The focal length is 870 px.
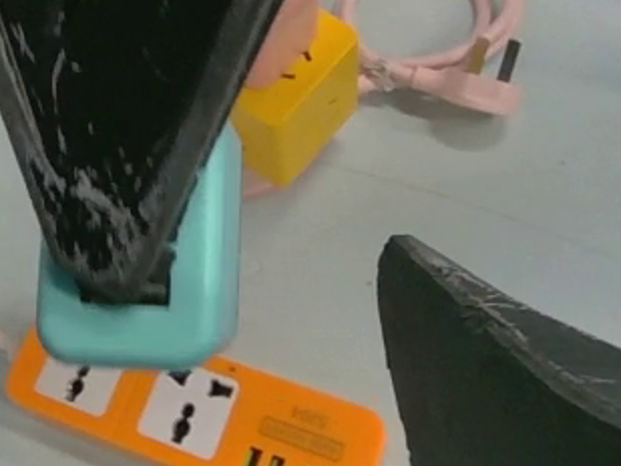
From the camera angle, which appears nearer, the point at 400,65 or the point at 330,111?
the point at 330,111

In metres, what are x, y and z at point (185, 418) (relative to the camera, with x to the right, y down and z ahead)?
(-0.052, 0.076, 0.361)

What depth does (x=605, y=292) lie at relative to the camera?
16.18 inches

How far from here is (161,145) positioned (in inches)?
4.30

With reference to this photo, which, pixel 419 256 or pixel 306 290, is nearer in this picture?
pixel 419 256

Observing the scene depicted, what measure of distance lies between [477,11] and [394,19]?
0.140 feet

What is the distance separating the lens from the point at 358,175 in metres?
0.437

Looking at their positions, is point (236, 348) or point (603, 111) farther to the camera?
point (603, 111)

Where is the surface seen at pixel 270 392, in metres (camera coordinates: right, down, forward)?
(-0.018, 0.065, 0.364)

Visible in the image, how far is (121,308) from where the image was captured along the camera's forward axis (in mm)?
120

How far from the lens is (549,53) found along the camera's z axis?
0.463 metres

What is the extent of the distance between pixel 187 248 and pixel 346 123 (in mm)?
336

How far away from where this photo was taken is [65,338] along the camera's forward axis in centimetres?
12.1

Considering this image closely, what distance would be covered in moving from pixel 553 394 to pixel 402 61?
0.368 m

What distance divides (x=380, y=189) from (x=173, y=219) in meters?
0.325

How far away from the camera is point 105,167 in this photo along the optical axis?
0.110m

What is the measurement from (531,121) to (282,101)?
0.151 metres

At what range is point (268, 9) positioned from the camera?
0.105m

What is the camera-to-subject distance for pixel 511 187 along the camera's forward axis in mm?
432

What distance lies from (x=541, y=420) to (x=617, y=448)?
14mm

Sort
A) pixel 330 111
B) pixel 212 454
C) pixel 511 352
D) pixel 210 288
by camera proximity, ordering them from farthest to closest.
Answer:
pixel 330 111, pixel 212 454, pixel 210 288, pixel 511 352

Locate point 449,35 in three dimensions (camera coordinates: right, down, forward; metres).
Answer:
(0.072, -0.106, 0.468)

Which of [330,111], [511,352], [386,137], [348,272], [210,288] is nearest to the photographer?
[511,352]
